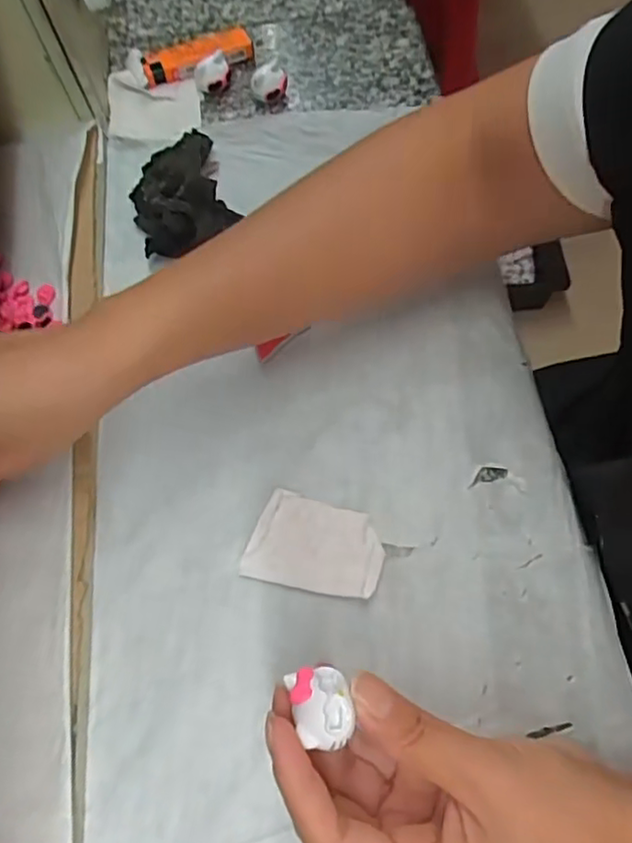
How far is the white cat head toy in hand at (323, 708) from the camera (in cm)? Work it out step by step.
Edge pixels: (307, 667), (330, 752)
Real size ≈ 2.9 cm
Size in pixels = √((330 − 307)² + (752 − 667)²) = 88 px
Focal length ≈ 640 px
Distance = focal length × real size ÷ size in pixels = 640 × 2.9 ÷ 88 = 21.1 cm
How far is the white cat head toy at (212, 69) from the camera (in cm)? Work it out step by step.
Edge pixels: (216, 50), (216, 92)
Real size ≈ 2.8 cm
Size in pixels = 92 − 50 = 42 px
Distance = focal length × real size ÷ size in pixels = 640 × 2.8 ÷ 42 = 42.7 cm
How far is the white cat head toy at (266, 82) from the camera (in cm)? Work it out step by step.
Edge pixels: (271, 60), (271, 104)
Real size ≈ 3.0 cm
Size in pixels = 104 − 60 = 44 px
Distance = focal length × real size ÷ size in pixels = 640 × 3.0 ÷ 44 = 43.6 cm
